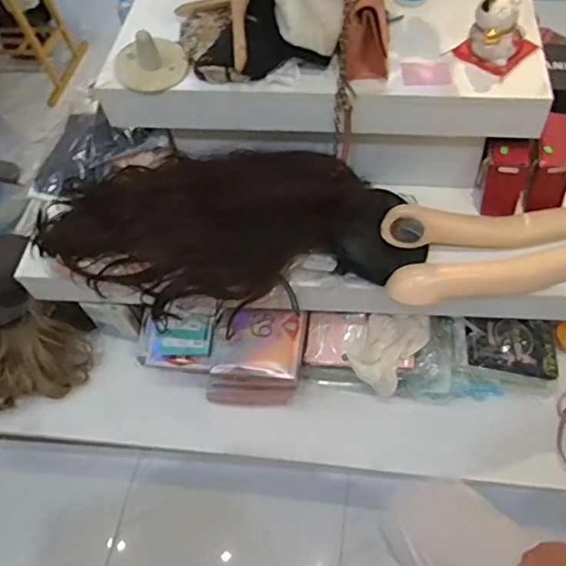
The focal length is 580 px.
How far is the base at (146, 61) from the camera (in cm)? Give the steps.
Edge pixels: (113, 64), (189, 64)
True size: about 14.9 cm
Apparent size = 189 - 113 = 76 px
Depth = focal length * true size / apparent size = 580 * 14.9 / 76 = 113.7 cm
